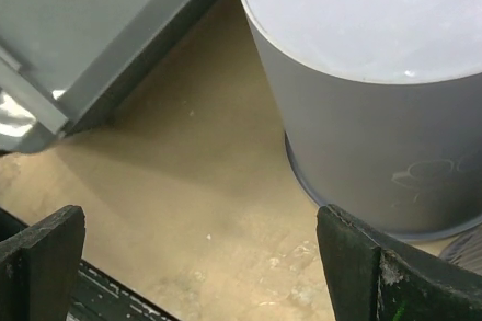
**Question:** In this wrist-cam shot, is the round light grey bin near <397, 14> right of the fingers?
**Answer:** Yes

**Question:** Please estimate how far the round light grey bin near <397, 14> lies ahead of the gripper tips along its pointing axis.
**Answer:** 0.106m

